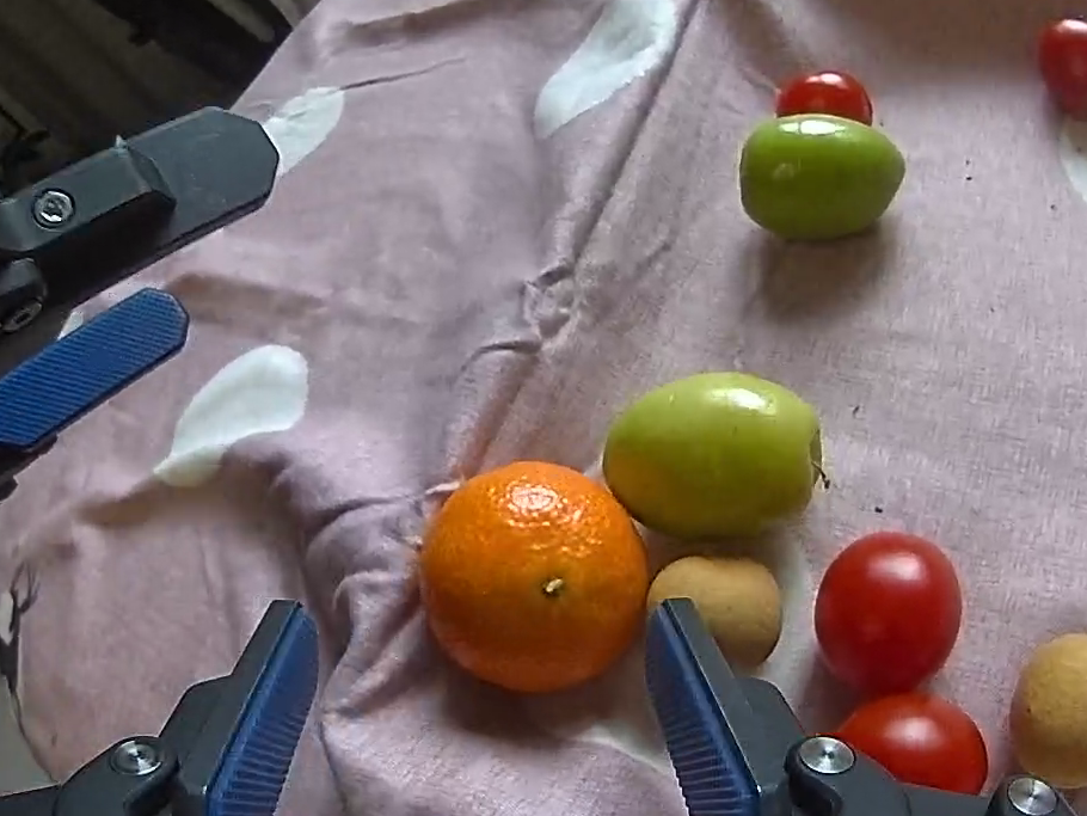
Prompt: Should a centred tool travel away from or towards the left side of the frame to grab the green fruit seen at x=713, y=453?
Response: away from

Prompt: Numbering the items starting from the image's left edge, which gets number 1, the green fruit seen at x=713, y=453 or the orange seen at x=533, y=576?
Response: the orange

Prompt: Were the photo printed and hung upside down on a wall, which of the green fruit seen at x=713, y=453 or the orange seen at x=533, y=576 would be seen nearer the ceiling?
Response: the orange

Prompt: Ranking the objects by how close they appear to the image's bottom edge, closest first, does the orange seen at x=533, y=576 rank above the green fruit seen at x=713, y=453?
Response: yes

